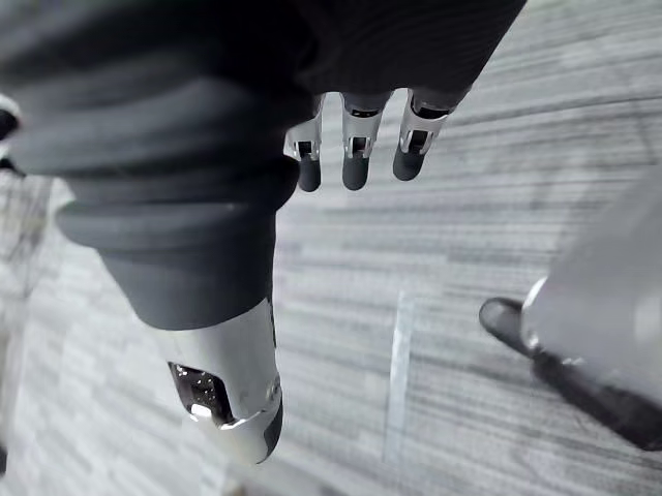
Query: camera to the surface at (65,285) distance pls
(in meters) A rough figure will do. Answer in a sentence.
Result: In camera coordinates, the surface at (65,285) has a depth of 1.45 meters.
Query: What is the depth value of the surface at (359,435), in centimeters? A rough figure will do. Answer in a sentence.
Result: In this image, the depth of the surface at (359,435) is roughly 60 centimeters.
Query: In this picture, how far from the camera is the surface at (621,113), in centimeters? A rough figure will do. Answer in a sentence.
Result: Along the camera's viewing axis, the surface at (621,113) is 44 centimeters out.
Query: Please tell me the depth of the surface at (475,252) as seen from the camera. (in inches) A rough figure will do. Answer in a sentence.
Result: From where the picture was taken, the surface at (475,252) is about 21 inches away.
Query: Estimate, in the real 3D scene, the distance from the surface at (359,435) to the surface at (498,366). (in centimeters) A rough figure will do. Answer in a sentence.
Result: The surface at (359,435) and the surface at (498,366) are 29 centimeters apart.
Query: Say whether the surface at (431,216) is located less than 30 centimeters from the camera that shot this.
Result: nope
